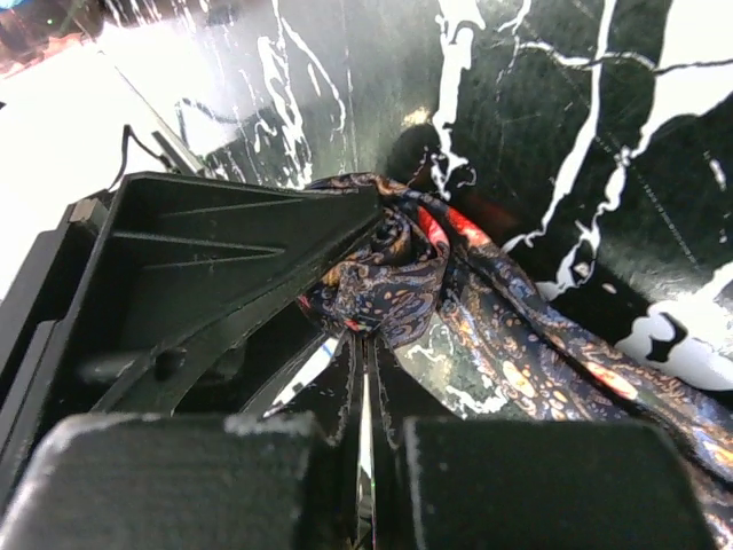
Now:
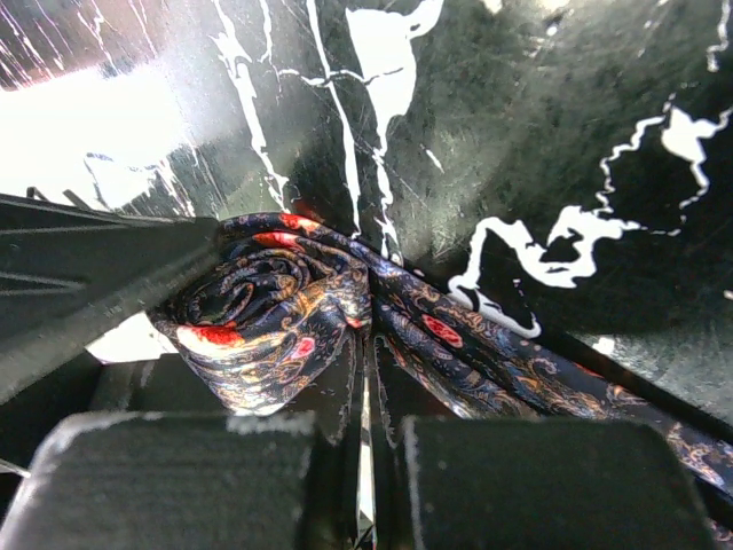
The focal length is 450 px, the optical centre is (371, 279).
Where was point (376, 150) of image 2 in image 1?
[625, 150]
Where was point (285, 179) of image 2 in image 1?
[463, 161]
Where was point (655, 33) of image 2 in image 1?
out of view
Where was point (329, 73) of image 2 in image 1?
[601, 55]
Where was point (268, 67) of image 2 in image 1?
[507, 37]
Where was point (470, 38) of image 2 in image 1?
out of view
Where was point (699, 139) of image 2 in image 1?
out of view
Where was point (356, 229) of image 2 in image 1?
[540, 229]
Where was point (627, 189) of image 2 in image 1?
out of view
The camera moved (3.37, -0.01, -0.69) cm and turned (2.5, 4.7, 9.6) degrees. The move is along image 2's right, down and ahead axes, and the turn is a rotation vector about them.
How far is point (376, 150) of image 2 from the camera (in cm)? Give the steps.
Match in image 1: (625, 150)
Lens distortion: small
Corrected for the turn = (625, 150) rotated by (-2.5, -4.7, -9.6) degrees = (554, 140)
Disparity in x = 554 - 376 = 178 px
Pixels from centre = 554 - 371 = 183 px
Depth = (focal length * move right - pixels from centre * move ahead) / disparity = (450 * 3.37 - 183 * (-0.69)) / 178 = (1516.5 - (-126.27)) / 178 = 1642.77 / 178 = 9.2 cm
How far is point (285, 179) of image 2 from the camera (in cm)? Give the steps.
Match in image 1: (463, 161)
Lens distortion: small
Corrected for the turn = (463, 161) rotated by (-2.5, -4.7, -9.6) degrees = (406, 173)
Disparity in x = 406 - 285 = 121 px
Pixels from centre = 406 - 371 = 35 px
Depth = (focal length * move right - pixels from centre * move ahead) / disparity = (450 * 3.37 - 35 * (-0.69)) / 121 = (1516.5 - (-24.15)) / 121 = 1540.65 / 121 = 12.7 cm
